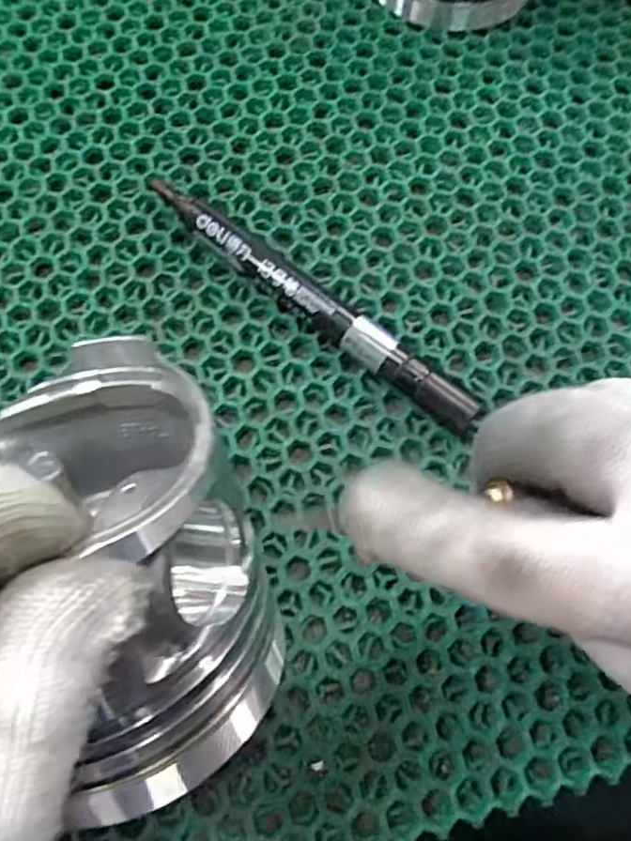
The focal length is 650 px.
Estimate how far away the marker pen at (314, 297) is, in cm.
26.1
